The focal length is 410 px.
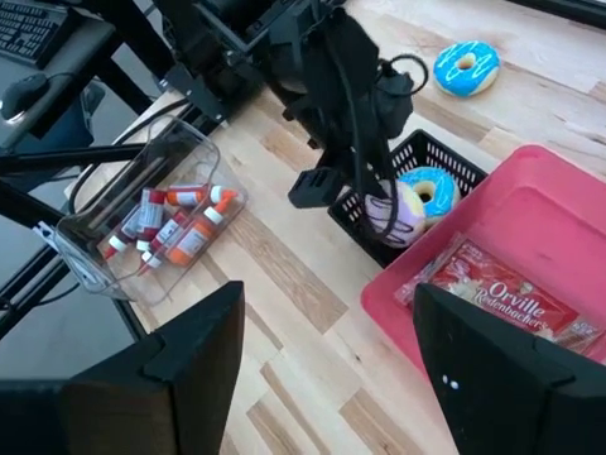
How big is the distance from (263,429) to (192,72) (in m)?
0.540

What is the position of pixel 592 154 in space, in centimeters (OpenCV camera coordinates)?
(33.6, -8.4, 48.2)

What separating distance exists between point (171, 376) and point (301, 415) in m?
0.454

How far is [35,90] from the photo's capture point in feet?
2.805

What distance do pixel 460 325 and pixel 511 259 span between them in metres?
0.429

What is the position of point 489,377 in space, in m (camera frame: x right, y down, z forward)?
(0.033, 0.026, 0.072)

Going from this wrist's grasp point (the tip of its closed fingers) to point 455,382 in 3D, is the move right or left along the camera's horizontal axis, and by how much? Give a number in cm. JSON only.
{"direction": "right", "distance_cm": 2.3}

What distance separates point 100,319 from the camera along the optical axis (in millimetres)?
1768

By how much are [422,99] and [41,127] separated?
79.4cm

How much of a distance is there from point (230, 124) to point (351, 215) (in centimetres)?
31.3

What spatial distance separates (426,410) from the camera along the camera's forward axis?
42.9 cm

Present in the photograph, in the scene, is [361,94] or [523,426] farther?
[361,94]

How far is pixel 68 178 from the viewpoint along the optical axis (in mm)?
798

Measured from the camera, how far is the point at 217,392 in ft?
0.266

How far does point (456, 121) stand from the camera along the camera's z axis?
562mm

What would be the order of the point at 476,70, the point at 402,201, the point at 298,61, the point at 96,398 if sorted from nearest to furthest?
the point at 96,398
the point at 298,61
the point at 402,201
the point at 476,70

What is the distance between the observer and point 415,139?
51.8cm

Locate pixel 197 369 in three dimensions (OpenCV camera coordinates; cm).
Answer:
(-1.8, 2.4, 6.9)

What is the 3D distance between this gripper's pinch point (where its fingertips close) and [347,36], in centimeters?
25.1

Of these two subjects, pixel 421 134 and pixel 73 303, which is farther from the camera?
pixel 73 303

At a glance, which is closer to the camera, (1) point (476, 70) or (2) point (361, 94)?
(2) point (361, 94)

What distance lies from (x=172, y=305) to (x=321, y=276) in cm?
23.1

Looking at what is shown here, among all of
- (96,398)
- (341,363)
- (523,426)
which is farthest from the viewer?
(341,363)

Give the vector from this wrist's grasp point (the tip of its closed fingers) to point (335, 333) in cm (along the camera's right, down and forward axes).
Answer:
(3.1, 10.8, 38.8)

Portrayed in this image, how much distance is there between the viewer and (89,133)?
5.093 ft

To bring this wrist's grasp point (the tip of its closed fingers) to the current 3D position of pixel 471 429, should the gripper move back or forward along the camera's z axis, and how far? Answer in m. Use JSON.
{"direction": "back", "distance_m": 0.031}

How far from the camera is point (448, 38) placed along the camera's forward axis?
0.628 m
